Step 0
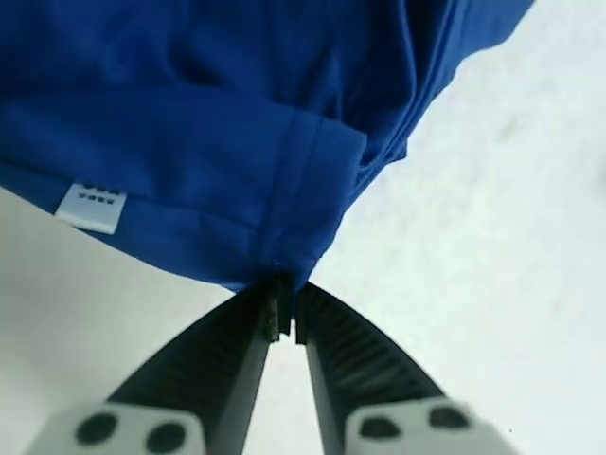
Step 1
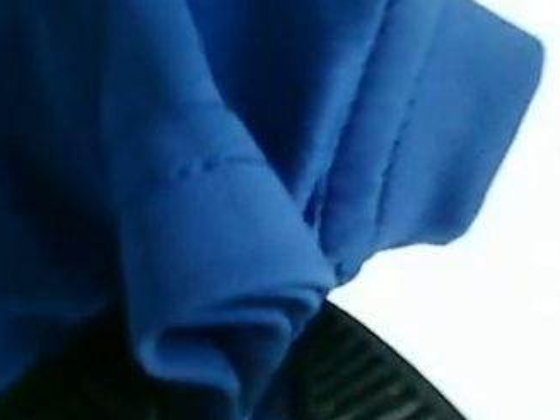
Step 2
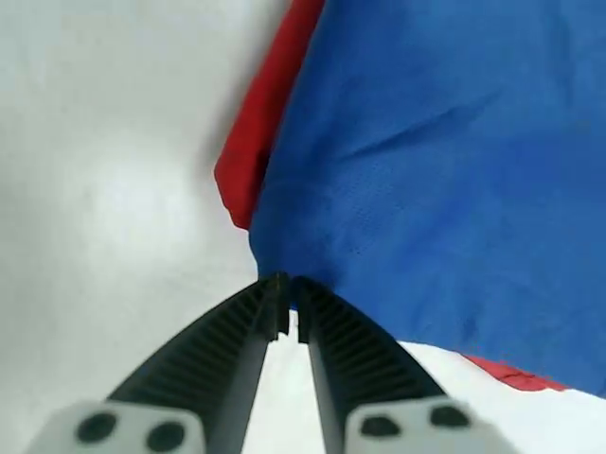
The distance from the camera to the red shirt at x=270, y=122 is 0.130 m.
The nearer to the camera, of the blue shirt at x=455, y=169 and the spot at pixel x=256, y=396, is the blue shirt at x=455, y=169.
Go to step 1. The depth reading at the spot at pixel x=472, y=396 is 0.252 m.
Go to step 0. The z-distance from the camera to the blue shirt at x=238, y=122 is 0.133 m.
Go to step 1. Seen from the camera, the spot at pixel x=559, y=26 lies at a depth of 0.280 m.
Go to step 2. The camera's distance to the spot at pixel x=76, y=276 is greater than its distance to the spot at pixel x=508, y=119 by 0.055 m.
